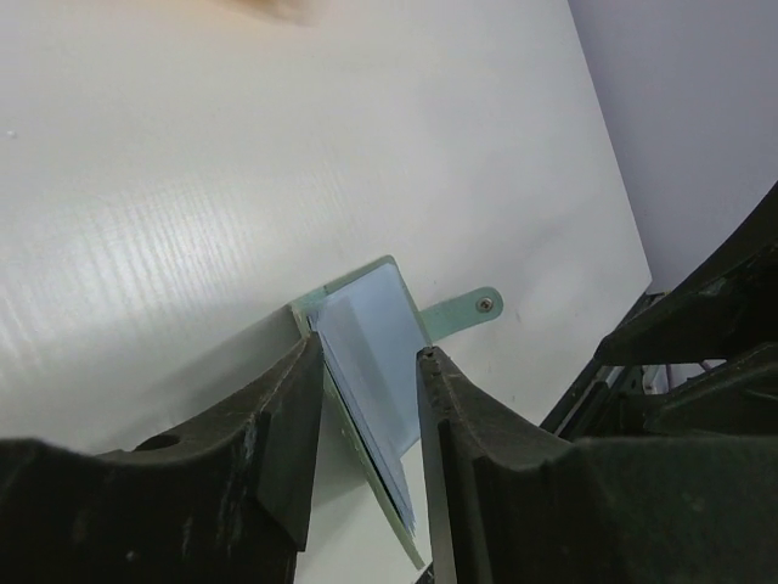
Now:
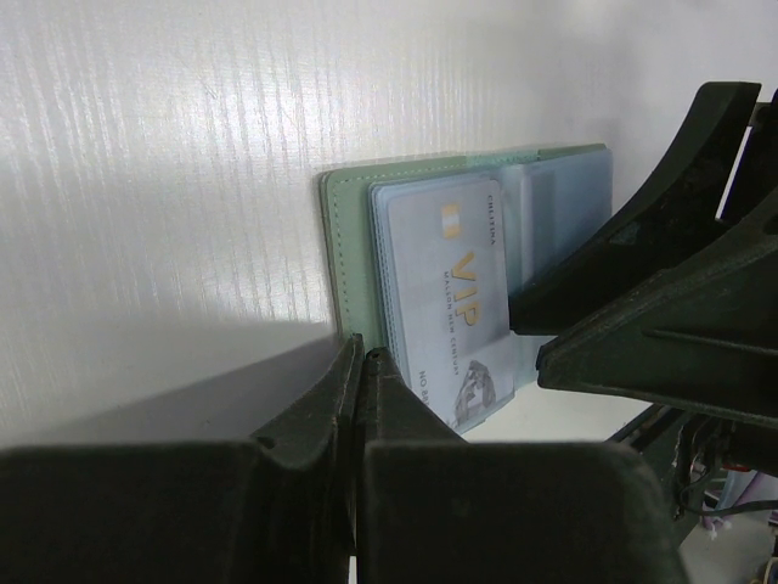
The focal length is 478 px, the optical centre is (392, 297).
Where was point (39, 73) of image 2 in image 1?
out of view
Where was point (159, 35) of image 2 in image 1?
out of view
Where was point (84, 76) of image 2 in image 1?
out of view
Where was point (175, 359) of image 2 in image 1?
out of view
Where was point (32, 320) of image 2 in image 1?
out of view
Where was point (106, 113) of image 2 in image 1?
out of view
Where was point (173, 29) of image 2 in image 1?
out of view
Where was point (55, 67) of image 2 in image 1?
out of view
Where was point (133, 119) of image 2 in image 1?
out of view
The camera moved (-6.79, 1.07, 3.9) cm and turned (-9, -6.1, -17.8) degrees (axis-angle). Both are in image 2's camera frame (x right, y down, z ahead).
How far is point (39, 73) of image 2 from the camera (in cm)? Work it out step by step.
In image 1: out of view, so can't triangulate
Depth by eye ≈ 9.4 cm
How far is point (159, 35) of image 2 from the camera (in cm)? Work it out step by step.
In image 1: out of view, so can't triangulate
Depth by eye ≈ 10.6 cm
